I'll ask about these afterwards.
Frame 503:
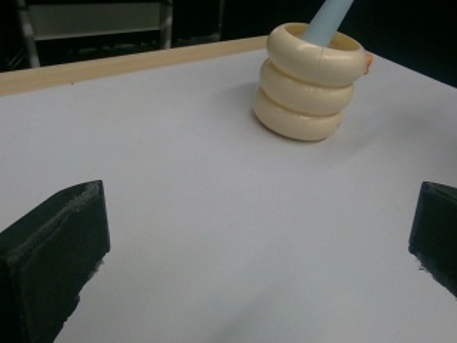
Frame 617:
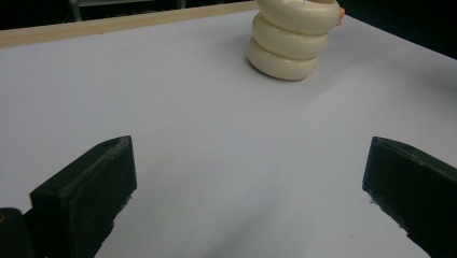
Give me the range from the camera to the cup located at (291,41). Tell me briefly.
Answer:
It's 0.28 m away.
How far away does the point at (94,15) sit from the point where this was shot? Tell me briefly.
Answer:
Maybe 1.55 m.
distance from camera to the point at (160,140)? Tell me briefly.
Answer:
0.21 m.
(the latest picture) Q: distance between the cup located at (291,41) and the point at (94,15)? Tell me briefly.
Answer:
About 1.73 m apart.
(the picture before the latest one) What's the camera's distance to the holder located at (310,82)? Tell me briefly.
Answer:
I'd say 0.29 m.
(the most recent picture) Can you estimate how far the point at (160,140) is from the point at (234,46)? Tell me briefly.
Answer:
Around 0.23 m, point to point.
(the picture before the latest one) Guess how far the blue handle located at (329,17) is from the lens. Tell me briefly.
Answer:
0.30 m or so.
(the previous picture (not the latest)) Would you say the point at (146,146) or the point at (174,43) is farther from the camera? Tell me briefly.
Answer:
The point at (174,43) is deeper.
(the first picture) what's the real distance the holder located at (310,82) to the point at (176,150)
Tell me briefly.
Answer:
Close to 0.14 m.
